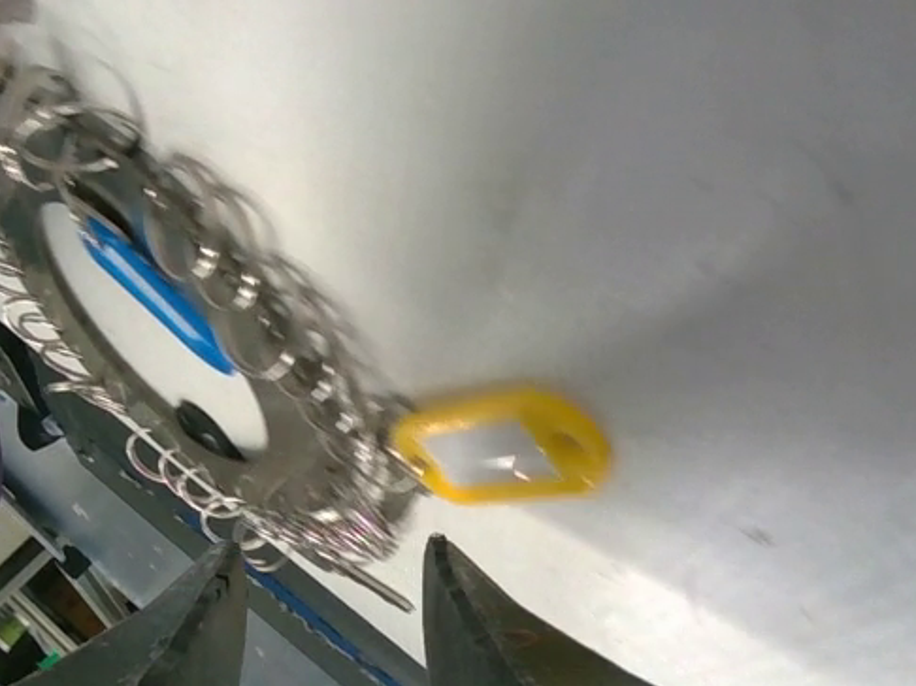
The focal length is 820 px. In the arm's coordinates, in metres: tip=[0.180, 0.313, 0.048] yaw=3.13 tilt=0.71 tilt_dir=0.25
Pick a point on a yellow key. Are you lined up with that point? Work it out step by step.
Yellow key: at (507, 443)
Spot straight below the gripper: (427, 452)
Gap right in the image ≈ 0.014 m
Gap up in the image ≈ 0.016 m
Image right, in the arm's axes = (cos(yaw), sin(yaw)) = (cos(3.13), sin(3.13)) = (-1.000, 0.012)
Image up, in the arm's axes = (-sin(yaw), cos(yaw)) = (-0.012, -1.000)
Move = gap right × image right + gap up × image up = 0.014 × (-1.000, 0.012) + 0.016 × (-0.012, -1.000) = (-0.014, -0.016) m
New position = tip + move = (0.180, 0.313) + (-0.014, -0.016) = (0.166, 0.297) m
Length of the move = √((-0.014)² + (-0.016)²) = 0.021 m
Lined up (within 0.02 m)? 0.021 ≥ 0.02, so no
